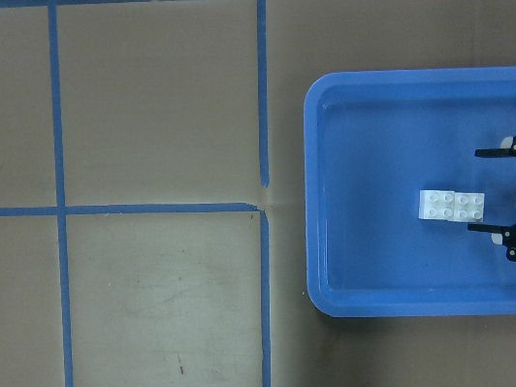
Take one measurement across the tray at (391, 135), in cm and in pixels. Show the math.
True span ≈ 24.4 cm
Edge pixels: (435, 70), (441, 314)
Span in the image = √((441 - 435)² + (314 - 70)²) = 244 px
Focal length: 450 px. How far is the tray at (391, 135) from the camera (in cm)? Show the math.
Depth = focal length × true span / span in the image = 450 × 24.4 / 244 = 45.0 cm
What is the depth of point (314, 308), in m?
0.507
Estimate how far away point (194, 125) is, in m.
0.497
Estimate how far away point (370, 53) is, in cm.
48.0
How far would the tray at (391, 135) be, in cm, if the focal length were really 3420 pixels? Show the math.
Depth = focal length × true span / span in the image = 3420 × 24.4 / 244 = 342.0 cm
